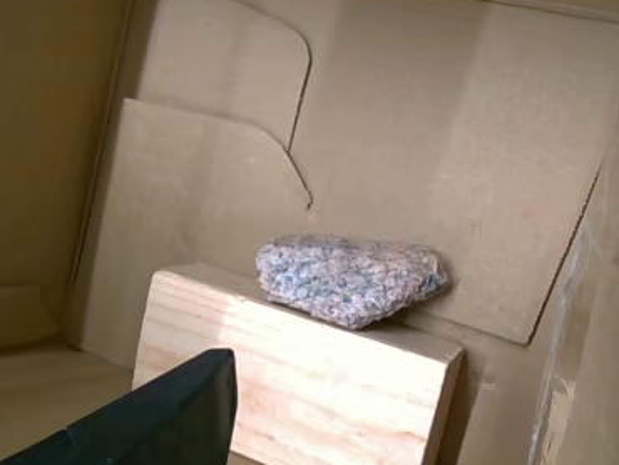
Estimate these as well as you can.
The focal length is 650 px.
(1) Between the spot at x=109, y=241 and the spot at x=19, y=15, which is at greater depth?
Solution: spot at x=109, y=241
(2) Find the distance between the spot at x=276, y=407 and the camera. (Unit: cm) Just the number.
Solution: 23.6
(3) Distance from camera to the spot at x=10, y=40: does it exceed 20 cm? Return a boolean.
Solution: true
(4) I want the one farther from the camera, the spot at x=280, y=35 or the spot at x=271, y=447.
Solution: spot at x=280, y=35
(5) what depth is the spot at x=440, y=121 at
(Unit: cm) Just the number.
Solution: 25.1
